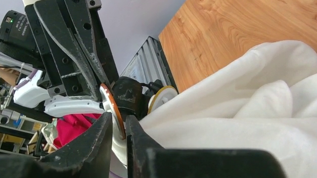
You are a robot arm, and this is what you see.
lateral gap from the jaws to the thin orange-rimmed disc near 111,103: left by 0.006 m
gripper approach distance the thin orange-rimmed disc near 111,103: 0.014 m
